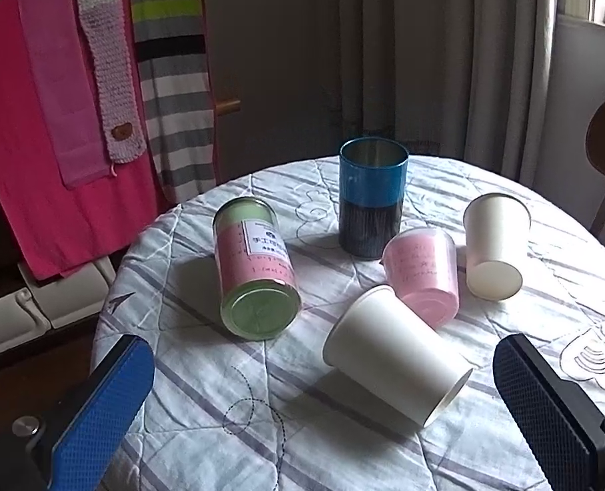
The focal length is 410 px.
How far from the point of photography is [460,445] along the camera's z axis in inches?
9.45

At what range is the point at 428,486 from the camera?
22.1 cm

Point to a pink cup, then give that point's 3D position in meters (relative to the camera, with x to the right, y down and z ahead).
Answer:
[425, 273], at (0.097, 0.023, 0.314)

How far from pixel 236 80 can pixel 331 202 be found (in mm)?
1102

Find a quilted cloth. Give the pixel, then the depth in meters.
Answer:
(370,488), 0.226 meters

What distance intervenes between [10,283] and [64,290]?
185 millimetres

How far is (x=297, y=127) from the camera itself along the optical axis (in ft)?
5.425

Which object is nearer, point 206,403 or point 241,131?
point 206,403

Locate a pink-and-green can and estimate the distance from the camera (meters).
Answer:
[255, 274], 0.312 meters

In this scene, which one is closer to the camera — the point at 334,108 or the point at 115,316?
the point at 115,316

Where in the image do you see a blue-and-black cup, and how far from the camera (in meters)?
(372, 196), 0.373 meters

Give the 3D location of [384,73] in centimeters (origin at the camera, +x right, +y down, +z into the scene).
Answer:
(25.8, -54.0, 119.5)

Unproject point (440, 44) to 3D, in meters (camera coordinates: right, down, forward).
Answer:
(0.378, -0.551, 0.990)

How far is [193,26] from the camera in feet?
3.214

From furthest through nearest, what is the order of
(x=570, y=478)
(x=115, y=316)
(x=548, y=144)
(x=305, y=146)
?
(x=305, y=146) → (x=548, y=144) → (x=115, y=316) → (x=570, y=478)

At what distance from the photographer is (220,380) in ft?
1.000

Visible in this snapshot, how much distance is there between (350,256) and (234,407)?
0.202m

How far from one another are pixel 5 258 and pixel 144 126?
594 millimetres

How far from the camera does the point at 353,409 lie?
277mm

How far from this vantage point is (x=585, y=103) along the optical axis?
730mm

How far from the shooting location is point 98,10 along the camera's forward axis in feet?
2.717
